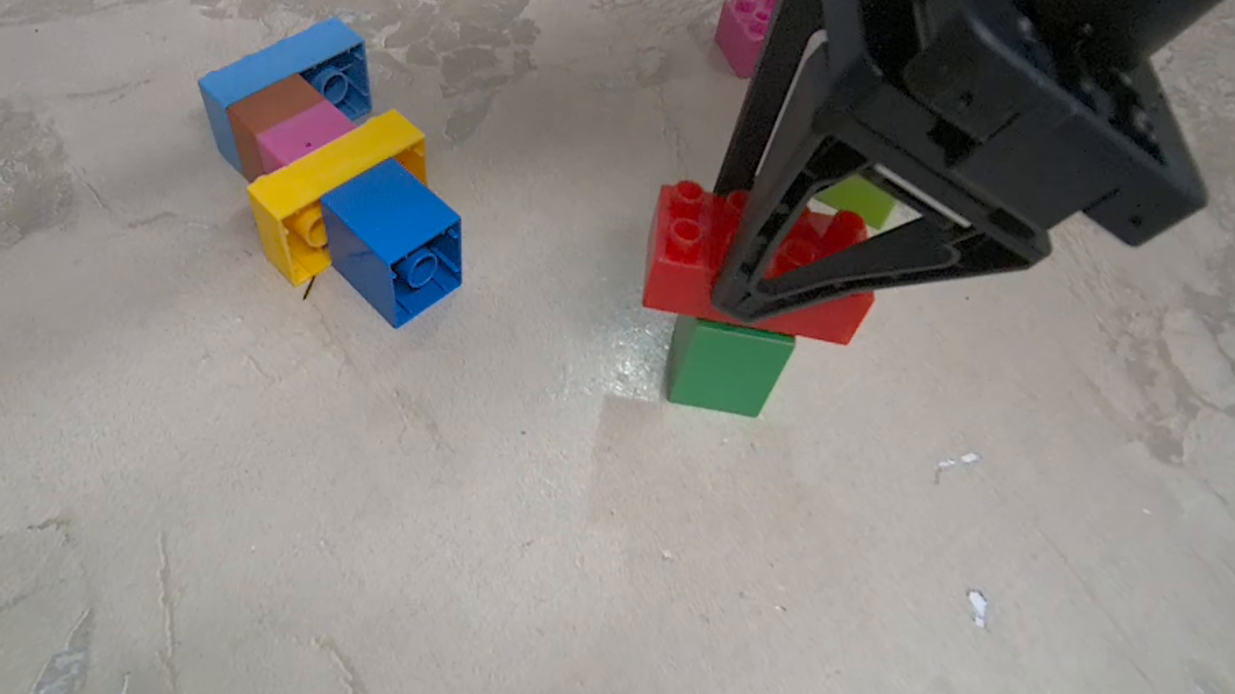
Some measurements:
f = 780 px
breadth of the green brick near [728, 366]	4 centimeters.
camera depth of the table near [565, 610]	22 centimeters.
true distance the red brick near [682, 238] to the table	11 centimeters.
